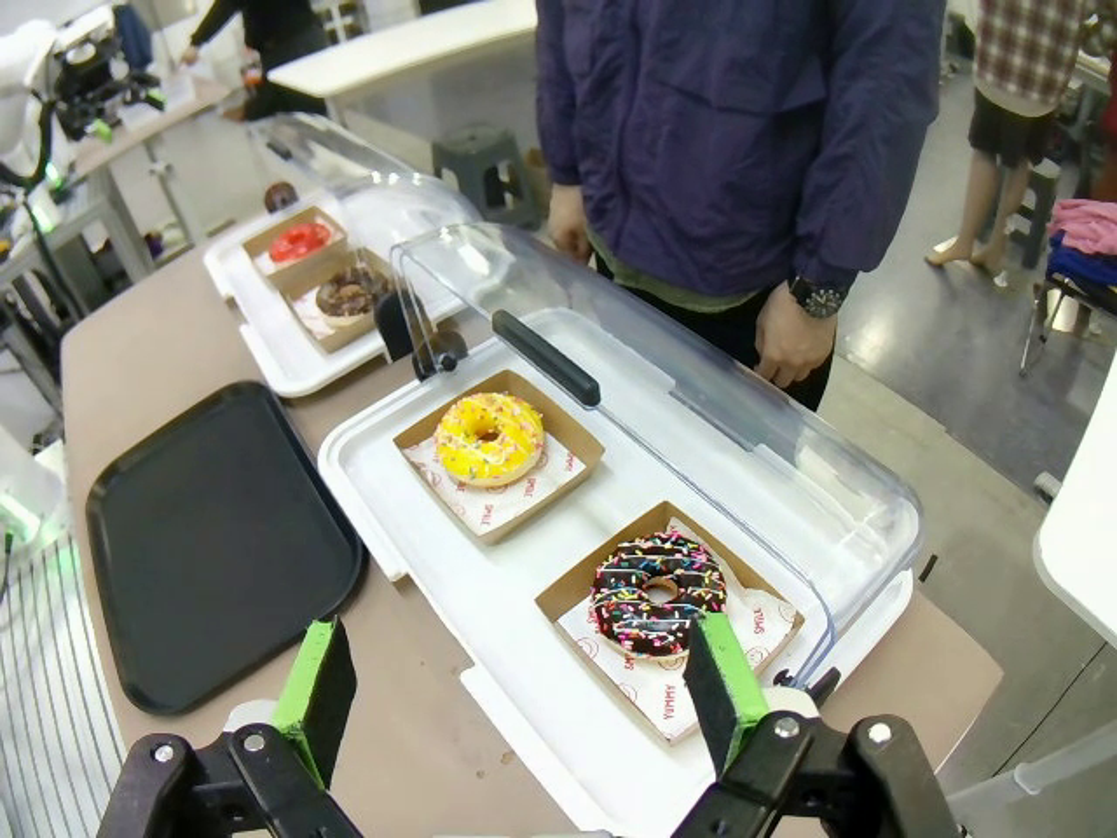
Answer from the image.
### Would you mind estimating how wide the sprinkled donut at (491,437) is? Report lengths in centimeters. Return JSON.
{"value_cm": 9.3}

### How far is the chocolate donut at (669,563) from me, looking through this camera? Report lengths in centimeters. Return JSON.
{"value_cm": 42.7}

